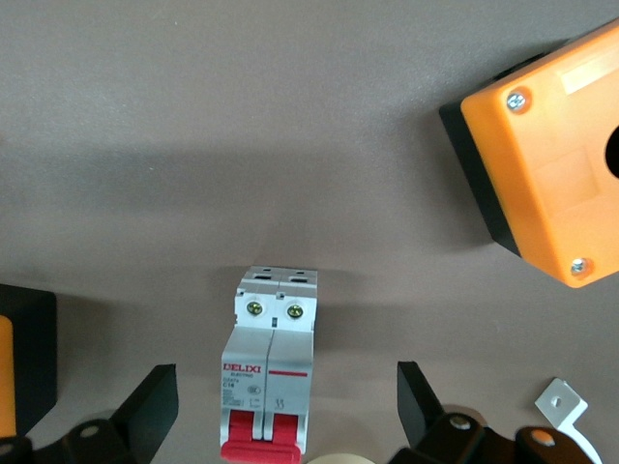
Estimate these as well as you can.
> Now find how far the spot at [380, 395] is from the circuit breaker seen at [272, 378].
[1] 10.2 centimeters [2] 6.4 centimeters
1
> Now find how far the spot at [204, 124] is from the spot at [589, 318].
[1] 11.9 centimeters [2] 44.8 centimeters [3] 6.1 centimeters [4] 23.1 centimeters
4
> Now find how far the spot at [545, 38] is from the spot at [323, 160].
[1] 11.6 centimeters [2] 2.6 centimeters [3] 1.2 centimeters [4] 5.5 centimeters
1
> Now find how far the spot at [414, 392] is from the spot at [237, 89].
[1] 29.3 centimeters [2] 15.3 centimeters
2
